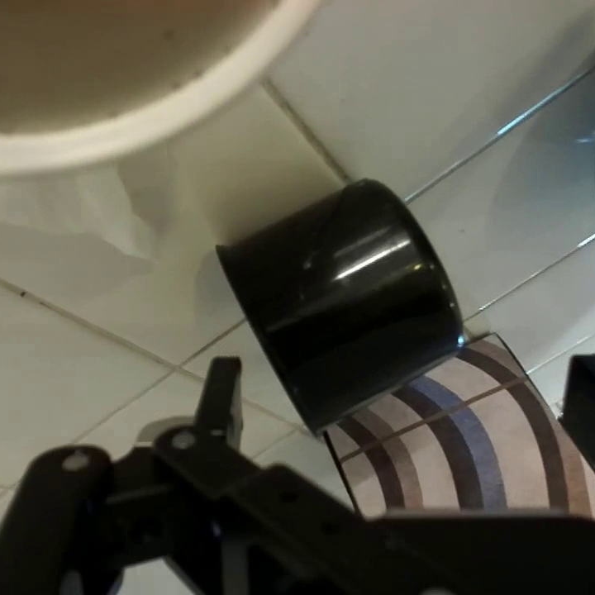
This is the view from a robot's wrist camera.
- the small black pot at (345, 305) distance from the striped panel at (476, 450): 6.7 inches
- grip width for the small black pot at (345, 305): 2.3 inches
